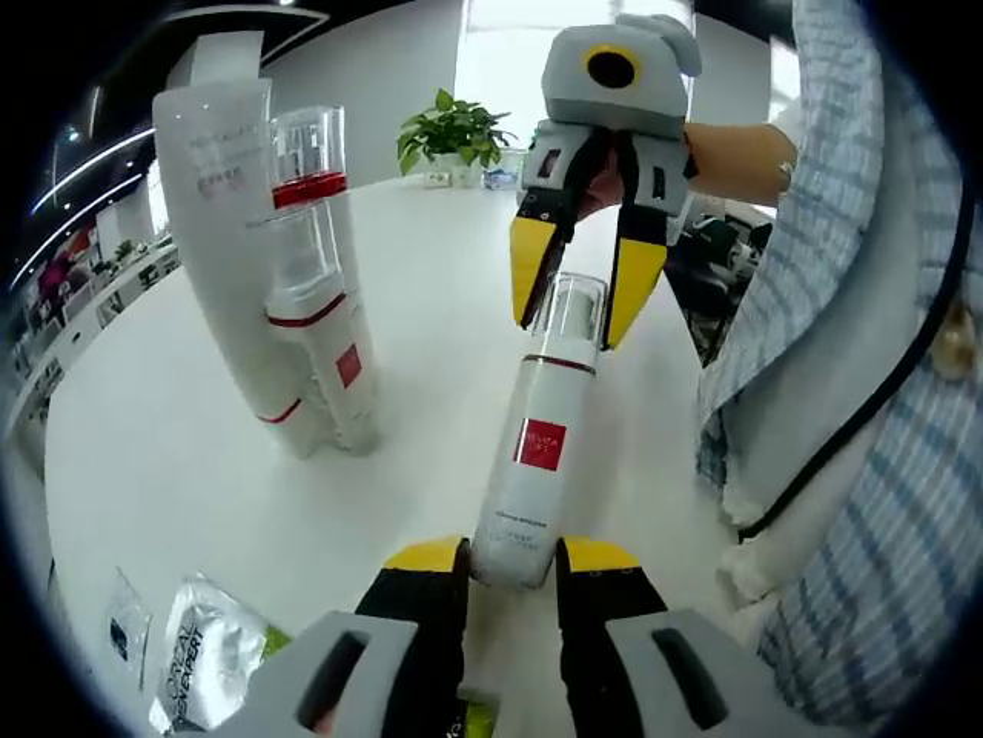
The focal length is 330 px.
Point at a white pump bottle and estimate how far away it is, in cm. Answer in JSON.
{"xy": [541, 446], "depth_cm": 10.2}
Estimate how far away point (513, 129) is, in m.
1.818
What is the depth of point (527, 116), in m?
1.733
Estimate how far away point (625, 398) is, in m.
0.200
